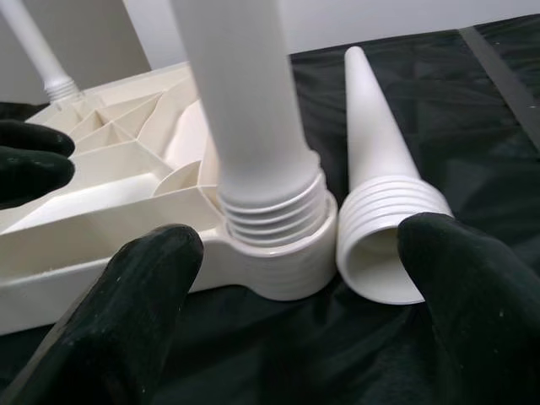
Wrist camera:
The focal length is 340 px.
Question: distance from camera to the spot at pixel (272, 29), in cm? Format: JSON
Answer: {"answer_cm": 10.9}

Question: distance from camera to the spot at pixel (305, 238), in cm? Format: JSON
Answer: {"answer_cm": 14.0}

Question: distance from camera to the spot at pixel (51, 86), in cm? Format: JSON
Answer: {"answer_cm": 48.1}

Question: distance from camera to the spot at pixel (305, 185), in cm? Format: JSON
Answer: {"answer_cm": 13.1}

